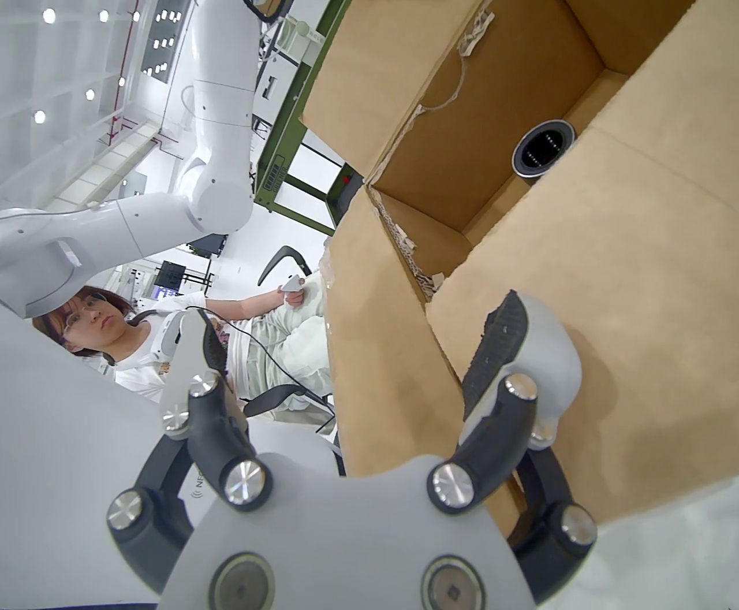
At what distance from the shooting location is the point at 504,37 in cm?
21.9

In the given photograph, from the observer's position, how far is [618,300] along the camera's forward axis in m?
0.089

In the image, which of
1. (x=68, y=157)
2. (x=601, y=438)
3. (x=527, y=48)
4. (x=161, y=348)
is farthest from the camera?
(x=68, y=157)

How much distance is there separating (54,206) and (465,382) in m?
6.916

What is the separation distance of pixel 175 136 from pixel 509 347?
7385 mm

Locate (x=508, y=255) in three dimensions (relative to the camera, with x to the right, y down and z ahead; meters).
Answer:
(0.068, -0.017, 0.122)

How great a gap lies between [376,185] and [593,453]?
27.5 centimetres

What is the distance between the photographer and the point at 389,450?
0.171 m

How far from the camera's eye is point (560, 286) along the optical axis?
104 mm

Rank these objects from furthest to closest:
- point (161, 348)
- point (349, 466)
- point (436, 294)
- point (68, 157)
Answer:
1. point (68, 157)
2. point (161, 348)
3. point (349, 466)
4. point (436, 294)

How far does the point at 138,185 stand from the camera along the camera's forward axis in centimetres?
531.7

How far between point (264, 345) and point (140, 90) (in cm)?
700.8

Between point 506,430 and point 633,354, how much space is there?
60 millimetres

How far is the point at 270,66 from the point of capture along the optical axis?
1.386 m

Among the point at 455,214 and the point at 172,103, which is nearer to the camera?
the point at 455,214

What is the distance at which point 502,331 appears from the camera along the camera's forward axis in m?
0.087

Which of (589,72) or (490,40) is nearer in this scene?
(490,40)

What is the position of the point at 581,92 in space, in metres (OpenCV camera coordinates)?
(0.235, -0.212, 0.263)

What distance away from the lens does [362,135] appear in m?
0.287

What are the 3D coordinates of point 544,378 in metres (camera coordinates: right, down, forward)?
(0.052, 0.024, 0.074)

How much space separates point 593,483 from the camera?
0.085 meters

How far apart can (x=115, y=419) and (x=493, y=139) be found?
0.496 metres

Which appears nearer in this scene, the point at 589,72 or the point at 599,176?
the point at 599,176
